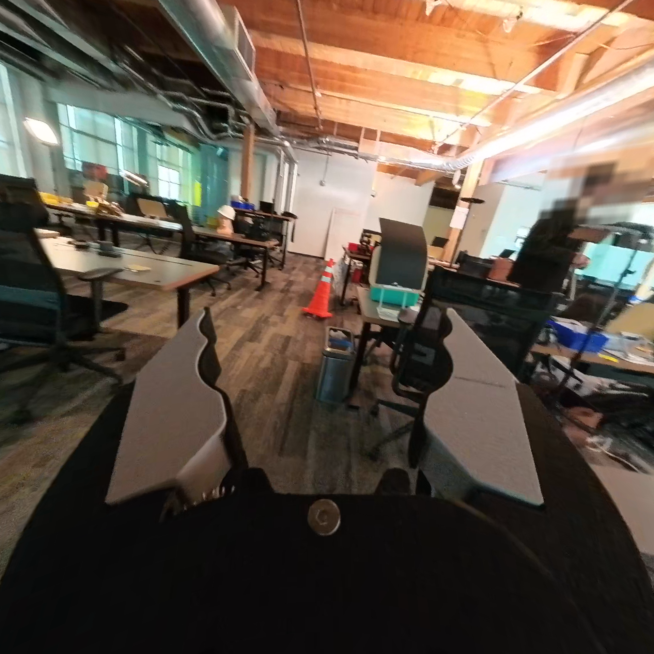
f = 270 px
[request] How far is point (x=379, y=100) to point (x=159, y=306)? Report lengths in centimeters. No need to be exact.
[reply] 465cm
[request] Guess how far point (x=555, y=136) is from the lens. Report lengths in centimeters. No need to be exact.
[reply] 401cm
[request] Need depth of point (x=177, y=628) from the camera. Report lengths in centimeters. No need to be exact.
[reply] 4cm
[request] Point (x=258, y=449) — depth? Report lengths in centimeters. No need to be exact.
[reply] 140cm
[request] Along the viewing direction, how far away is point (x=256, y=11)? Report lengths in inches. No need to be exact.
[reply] 127in
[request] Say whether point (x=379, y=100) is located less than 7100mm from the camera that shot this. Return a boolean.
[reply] true
